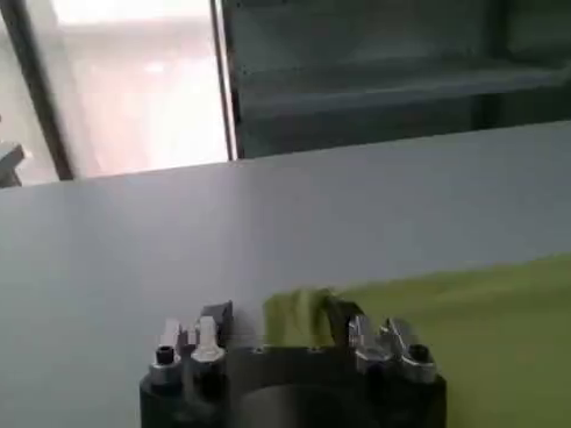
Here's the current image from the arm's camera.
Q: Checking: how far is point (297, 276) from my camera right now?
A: 0.26 m
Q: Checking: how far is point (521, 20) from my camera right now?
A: 1.30 m
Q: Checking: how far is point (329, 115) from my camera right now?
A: 1.37 m
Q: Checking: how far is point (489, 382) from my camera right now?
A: 0.18 m
